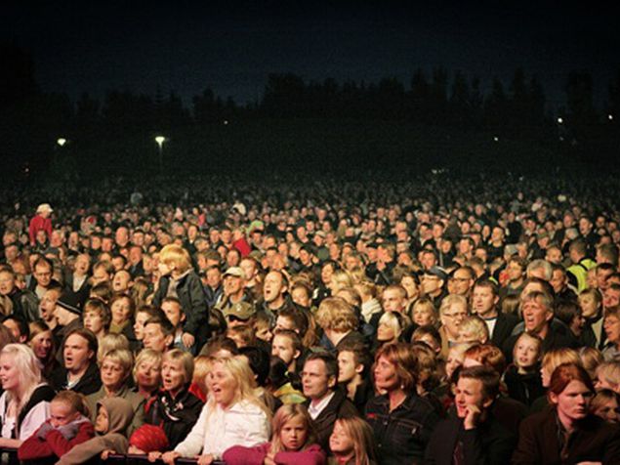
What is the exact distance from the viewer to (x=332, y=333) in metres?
8.42

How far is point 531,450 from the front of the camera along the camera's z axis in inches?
206

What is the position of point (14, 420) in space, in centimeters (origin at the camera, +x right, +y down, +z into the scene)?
(-207, 132, 641)

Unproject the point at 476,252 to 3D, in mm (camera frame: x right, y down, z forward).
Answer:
(2707, 325, 14920)

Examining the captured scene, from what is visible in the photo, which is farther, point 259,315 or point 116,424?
point 259,315

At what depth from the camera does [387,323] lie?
842 cm

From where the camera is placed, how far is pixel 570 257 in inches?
539

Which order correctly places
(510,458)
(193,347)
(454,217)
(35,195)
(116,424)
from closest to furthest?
(510,458) < (116,424) < (193,347) < (454,217) < (35,195)

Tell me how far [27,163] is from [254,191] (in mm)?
12757

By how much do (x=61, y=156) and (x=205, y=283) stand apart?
39537mm

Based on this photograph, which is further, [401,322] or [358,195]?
[358,195]

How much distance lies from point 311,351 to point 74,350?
200 cm

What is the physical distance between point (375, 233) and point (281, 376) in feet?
41.4

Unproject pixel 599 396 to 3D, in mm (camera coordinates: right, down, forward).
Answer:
(1738, 984, 5542)

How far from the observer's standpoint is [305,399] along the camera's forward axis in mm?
6809

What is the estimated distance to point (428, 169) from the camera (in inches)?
2023

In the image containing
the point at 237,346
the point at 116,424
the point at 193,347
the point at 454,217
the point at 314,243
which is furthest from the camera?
the point at 454,217

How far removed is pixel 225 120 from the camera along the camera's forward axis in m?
69.6

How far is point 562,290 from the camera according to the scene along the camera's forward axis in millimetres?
10923

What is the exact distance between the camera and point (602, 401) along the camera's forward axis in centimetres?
550

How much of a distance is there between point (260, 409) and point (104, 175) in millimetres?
46896

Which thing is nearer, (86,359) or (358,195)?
(86,359)

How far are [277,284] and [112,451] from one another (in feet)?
15.4
